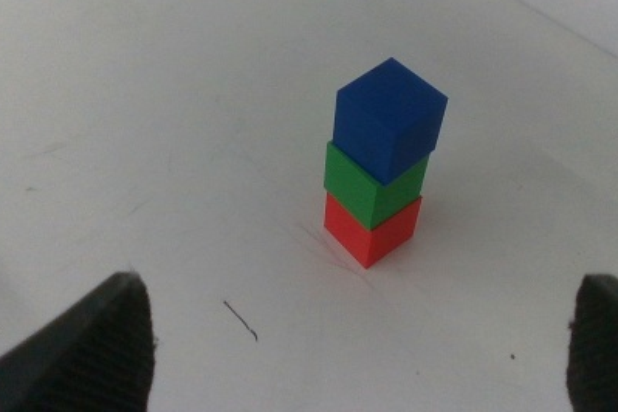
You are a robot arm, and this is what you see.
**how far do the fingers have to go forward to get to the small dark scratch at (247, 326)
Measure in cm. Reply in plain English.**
31.1cm.

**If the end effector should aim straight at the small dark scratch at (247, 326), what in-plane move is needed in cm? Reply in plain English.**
Shift it 6.4cm left and 22.5cm down.

